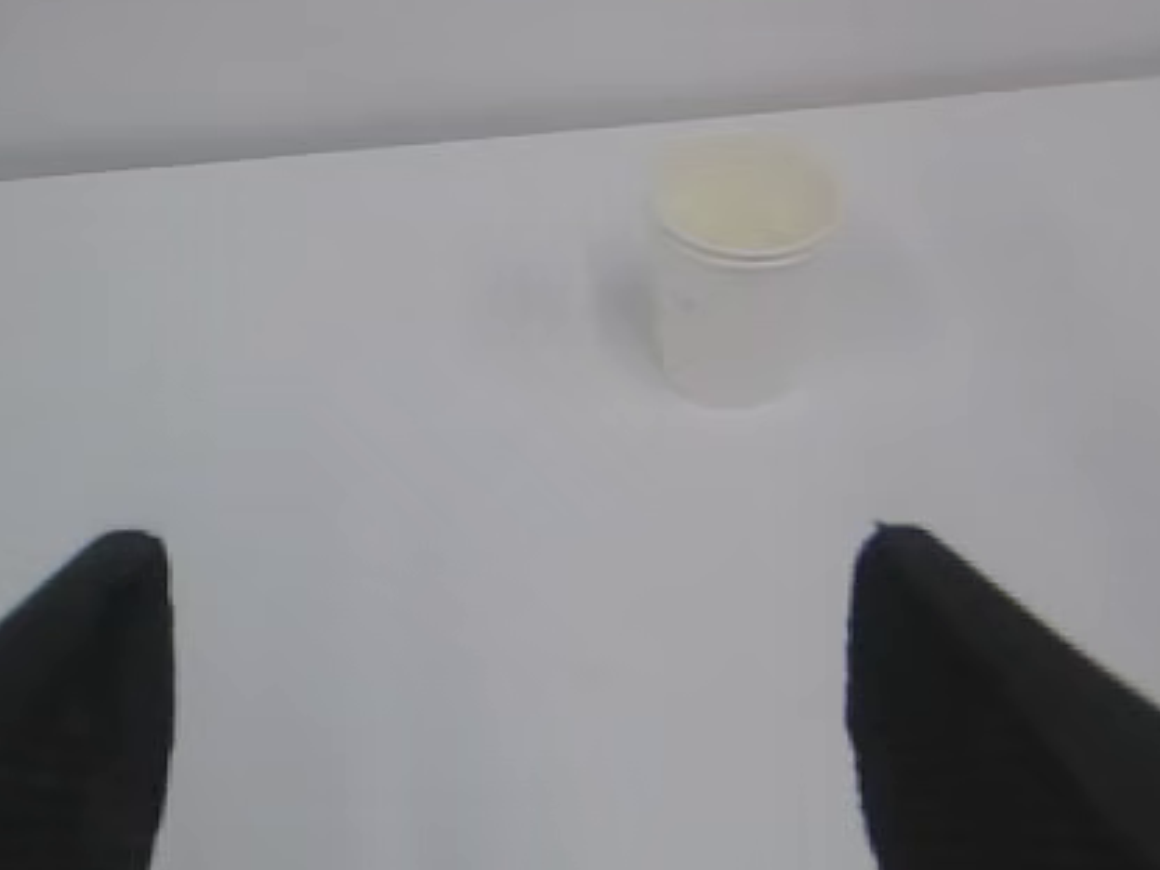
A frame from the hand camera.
The paper cup seen at (x=743, y=202) measures 2 inches across.
Measured along its longest side, the paper cup seen at (x=743, y=202) is about 4 inches.
The camera is separated from the paper cup seen at (x=743, y=202) by 20 inches.
